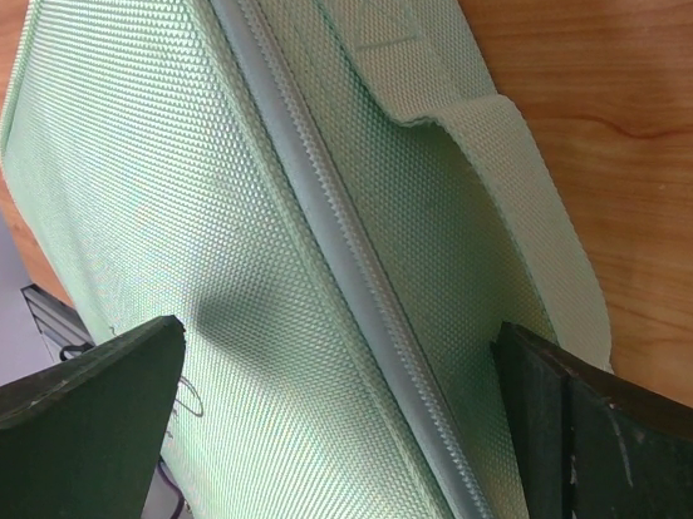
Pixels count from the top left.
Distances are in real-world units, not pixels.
The distance from point [654, 431] to point [226, 266] is 10.2 centimeters.
The distance from point [378, 500] to point [283, 0] is 12.0 centimeters.
The distance from point [147, 469] to point [588, 265] is 13.0 centimeters.
Ranking point [283, 0] and point [226, 266] by depth, the farther comes out as point [226, 266].
Of the two, point [654, 431] and point [147, 469], the farther is point [147, 469].
Measured from the camera, point [344, 510] is 14.4 centimeters away.
